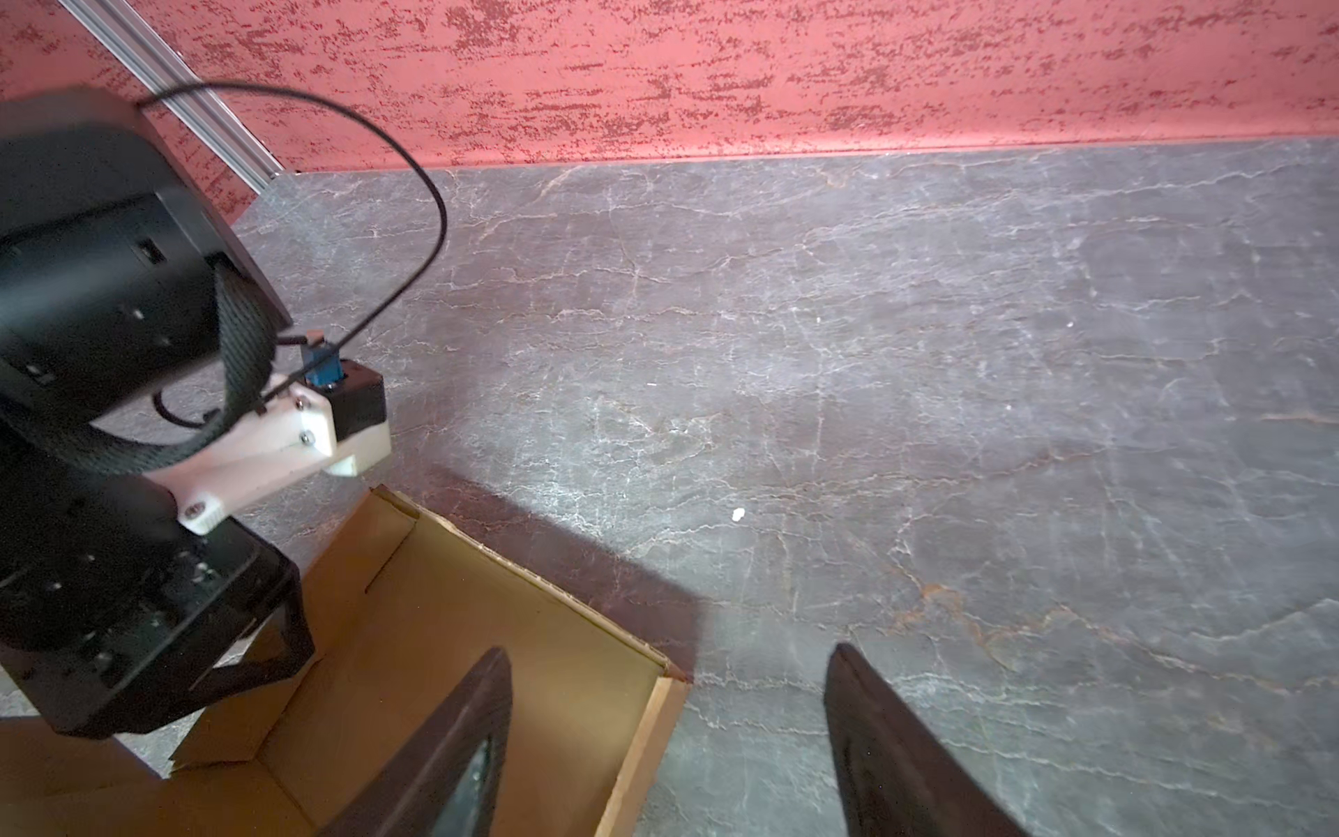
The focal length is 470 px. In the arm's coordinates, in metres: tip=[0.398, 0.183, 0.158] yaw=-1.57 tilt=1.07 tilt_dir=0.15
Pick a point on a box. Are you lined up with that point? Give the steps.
Box: at (415, 597)
Going straight down, the gripper lands at: (743, 706)
Offset right in the image ≈ -0.185 m
Offset up in the image ≈ 0.055 m
Image right, in the arm's axes = (cos(yaw), sin(yaw)) = (cos(-1.57), sin(-1.57)) = (0.001, -1.000)
Image up, in the arm's axes = (-sin(yaw), cos(yaw)) = (1.000, 0.001)
Move = offset right × image right + offset up × image up = -0.185 × (0.001, -1.000) + 0.055 × (1.000, 0.001) = (0.055, 0.185) m
Goal = tip + move = (0.398, 0.183) + (0.055, 0.185) = (0.453, 0.368) m
Distance to move = √(0.055² + 0.185²) = 0.193 m
Lined up (within 0.02 m)? 0.193 ≥ 0.02, so no
